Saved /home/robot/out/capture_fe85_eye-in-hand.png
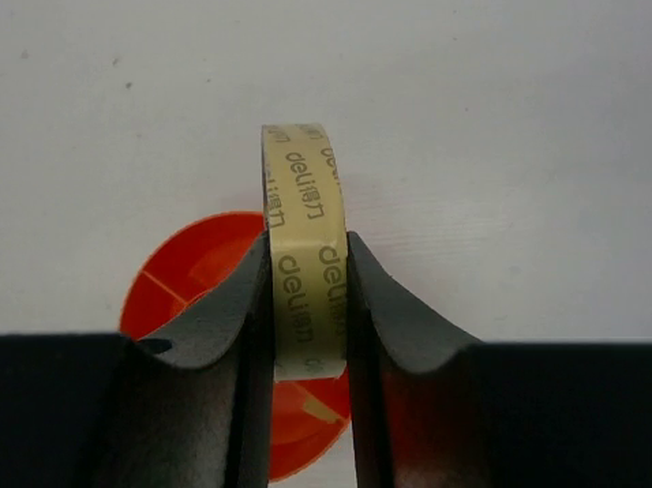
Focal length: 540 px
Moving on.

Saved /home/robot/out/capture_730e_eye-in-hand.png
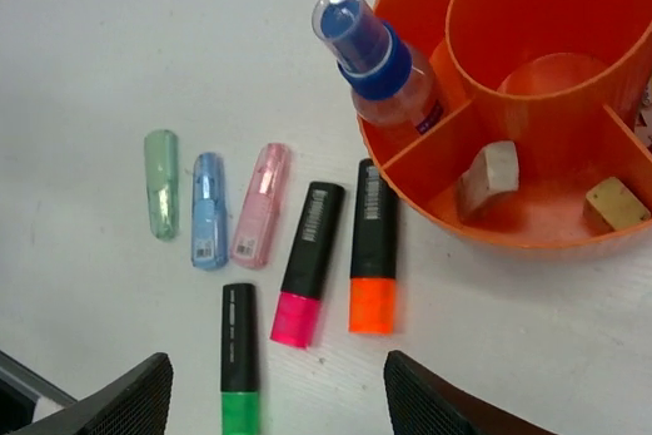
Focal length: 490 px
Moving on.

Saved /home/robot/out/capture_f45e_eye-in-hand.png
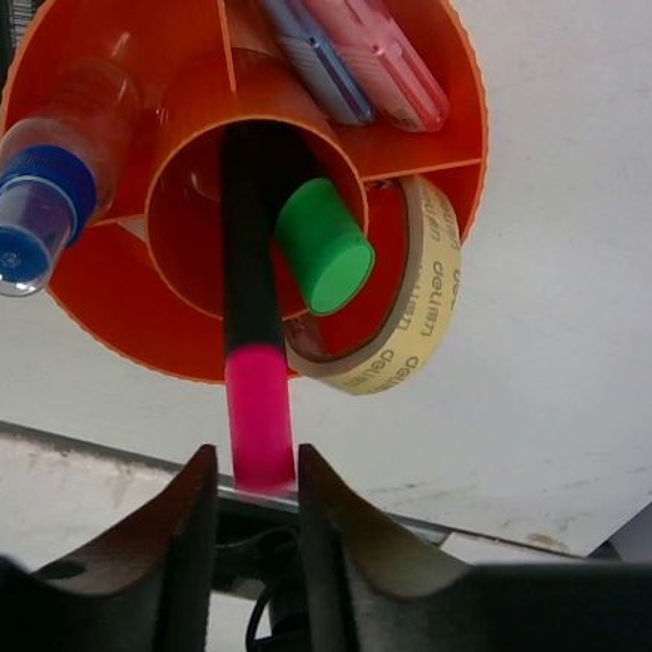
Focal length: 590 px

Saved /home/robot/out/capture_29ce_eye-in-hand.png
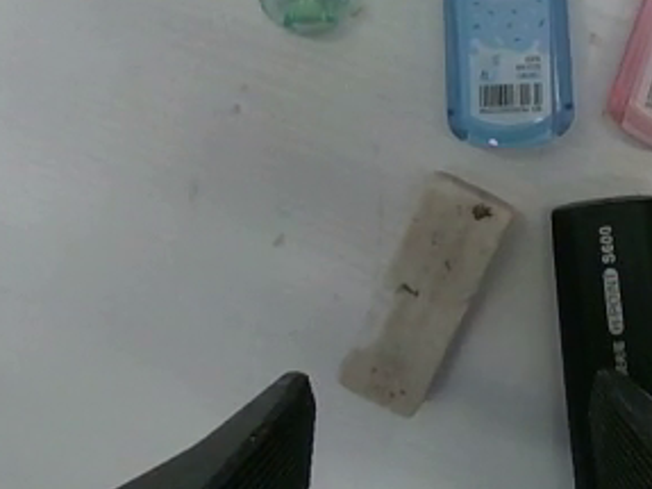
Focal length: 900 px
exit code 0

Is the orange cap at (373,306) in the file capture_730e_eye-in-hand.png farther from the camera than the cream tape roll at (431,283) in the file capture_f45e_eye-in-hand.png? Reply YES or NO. YES
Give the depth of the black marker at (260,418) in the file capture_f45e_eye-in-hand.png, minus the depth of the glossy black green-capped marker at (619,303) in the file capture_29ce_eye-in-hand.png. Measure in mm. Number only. -57
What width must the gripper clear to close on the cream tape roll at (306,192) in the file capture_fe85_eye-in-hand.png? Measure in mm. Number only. 17
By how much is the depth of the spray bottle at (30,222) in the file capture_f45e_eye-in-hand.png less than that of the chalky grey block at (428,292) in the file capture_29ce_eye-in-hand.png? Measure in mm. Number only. 82
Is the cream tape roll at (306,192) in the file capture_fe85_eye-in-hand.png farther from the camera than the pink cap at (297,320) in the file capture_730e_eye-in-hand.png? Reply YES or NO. NO
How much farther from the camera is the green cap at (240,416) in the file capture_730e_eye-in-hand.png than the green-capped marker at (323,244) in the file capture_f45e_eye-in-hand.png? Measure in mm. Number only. 161
